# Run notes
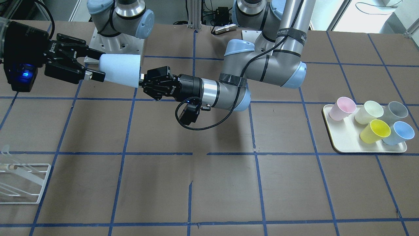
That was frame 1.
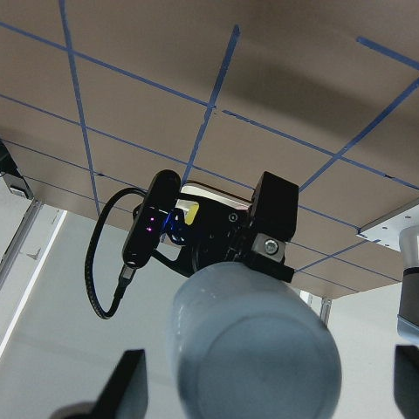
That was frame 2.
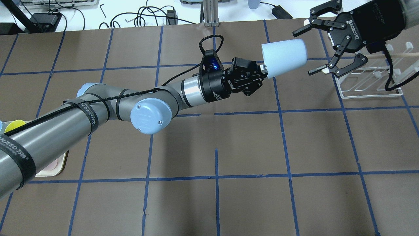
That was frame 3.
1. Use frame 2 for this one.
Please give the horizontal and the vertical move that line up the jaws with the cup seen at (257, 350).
left: 4 mm; up: 3 mm
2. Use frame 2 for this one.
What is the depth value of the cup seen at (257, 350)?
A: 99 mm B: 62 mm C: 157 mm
C
